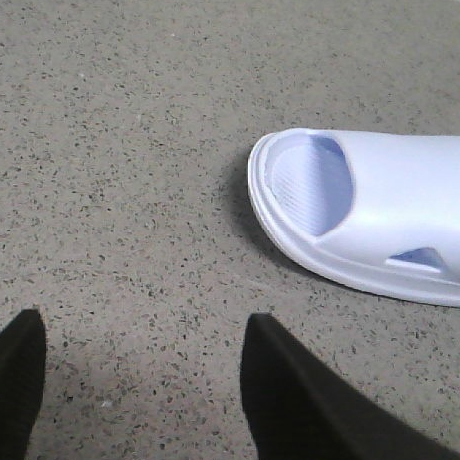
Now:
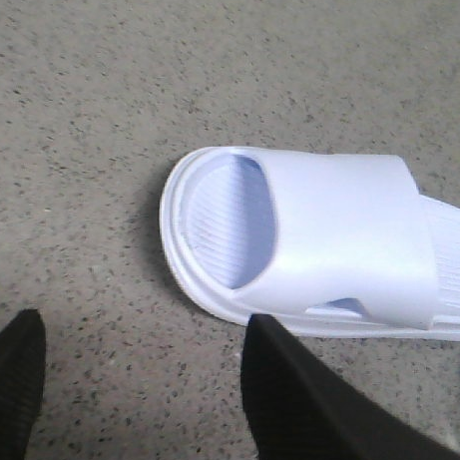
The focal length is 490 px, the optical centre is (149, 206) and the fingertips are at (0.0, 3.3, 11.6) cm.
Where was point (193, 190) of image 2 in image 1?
[275, 157]
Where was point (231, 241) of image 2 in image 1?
[312, 203]
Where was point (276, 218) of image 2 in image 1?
[353, 178]
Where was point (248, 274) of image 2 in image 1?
[329, 226]
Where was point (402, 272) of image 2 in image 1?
out of view
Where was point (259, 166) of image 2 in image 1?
[335, 141]
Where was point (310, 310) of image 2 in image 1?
[390, 262]
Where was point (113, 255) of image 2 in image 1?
[206, 214]
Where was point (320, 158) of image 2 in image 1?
[394, 137]
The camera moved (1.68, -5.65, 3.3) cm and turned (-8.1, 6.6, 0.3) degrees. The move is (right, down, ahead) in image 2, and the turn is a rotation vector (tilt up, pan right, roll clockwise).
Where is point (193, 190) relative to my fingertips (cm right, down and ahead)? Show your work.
In image 1: (275, 157)
Lens distortion: small
Without the rotation = (275, 157) rotated by (8.1, -6.6, -0.3) degrees = (218, 87)
Parallax in y = 87 - 190 = -103 px
Pixels from centre = 87 - 206 = -119 px
Depth = (focal length · move down - pixels from centre · move ahead) / parallax = (490 · (-5.65) - (-119) · 3.3) / (-103) = (-2768.5 - (-392.7)) / (-103) = -2375.8 / (-103) = 23.1 cm
Right of the camera = (x - centre x) · depth / focal length = (193 - 149) · 23.1 / 490 = 2.1 cm
Down from the camera = (y - centre y) · depth / focal length = (190 - 206) · 23.1 / 490 = -0.8 cm
Offset = (right, down, depth) - fingertips = (2.1, -0.8, 23.1) - (0.0, 3.3, 11.6) = (2.1, -4.1, 11.5) cm
Between the fingers? no
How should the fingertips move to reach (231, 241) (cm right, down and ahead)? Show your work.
In image 1: (312, 203)
Lens distortion: small
Without the rotation = (312, 203) rotated by (8.1, -6.6, -0.3) degrees = (252, 134)
Parallax in y = 134 - 241 = -107 px
Pixels from centre = 134 - 206 = -72 px
Depth = (focal length · move down - pixels from centre · move ahead) / parallax = (490 · (-5.65) - (-72) · 3.3) / (-107) = (-2768.5 - (-237.6)) / (-107) = -2530.9 / (-107) = 23.7 cm
Right of the camera = (x - centre x) · depth / focal length = (231 - 149) · 23.7 / 490 = 4.0 cm
Down from the camera = (y - centre y) · depth / focal length = (241 - 206) · 23.7 / 490 = 1.7 cm
Offset = (right, down, depth) - fingertips = (4.0, 1.7, 23.7) - (0.0, 3.3, 11.6) = (4.0, -1.6, 12.1) cm
Between the fingers? no
